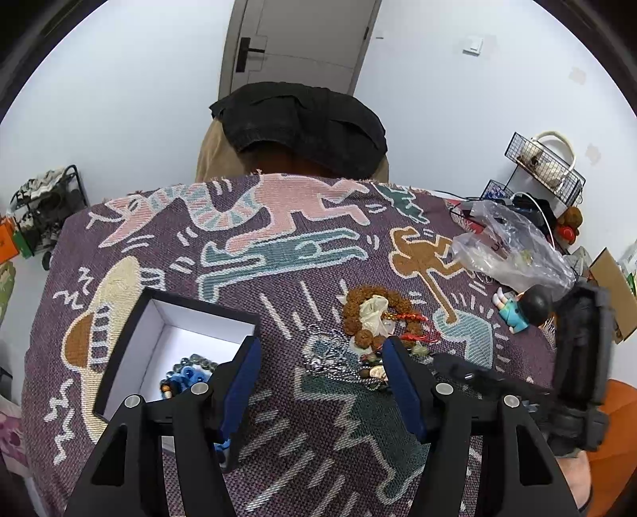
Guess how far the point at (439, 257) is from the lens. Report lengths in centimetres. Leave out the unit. 37.4
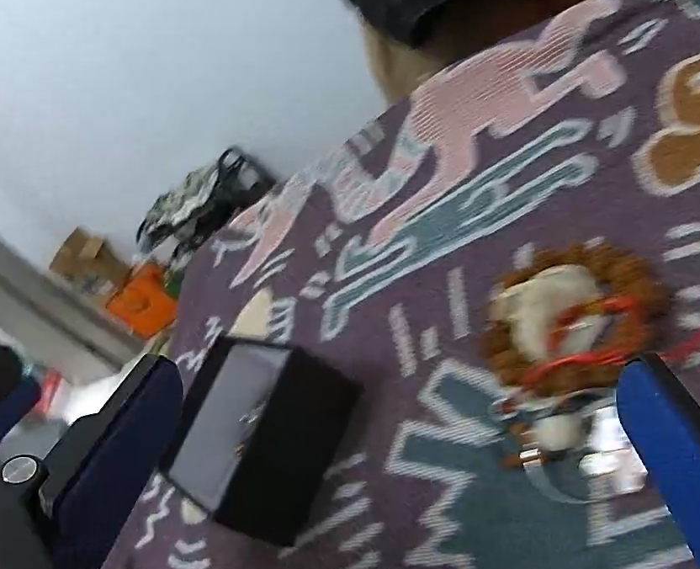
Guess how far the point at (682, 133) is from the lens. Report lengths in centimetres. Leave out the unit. 24.6
